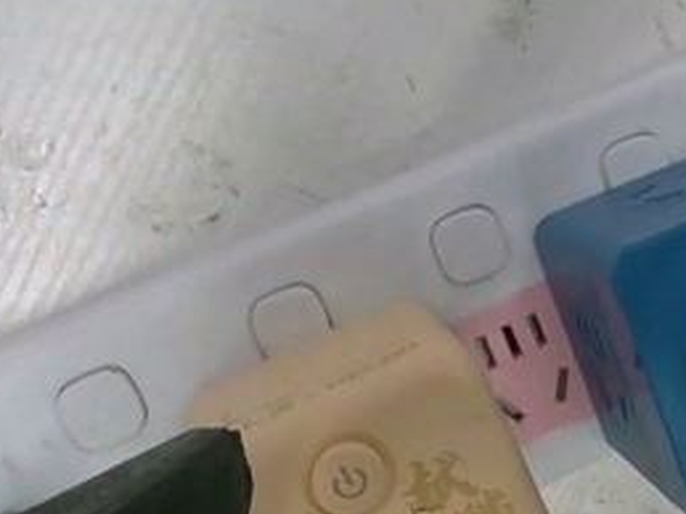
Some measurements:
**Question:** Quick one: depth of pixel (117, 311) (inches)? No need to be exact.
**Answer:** 10 inches

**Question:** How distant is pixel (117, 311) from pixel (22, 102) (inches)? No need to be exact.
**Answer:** 2 inches

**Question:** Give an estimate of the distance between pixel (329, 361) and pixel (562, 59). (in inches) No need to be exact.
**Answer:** 4 inches

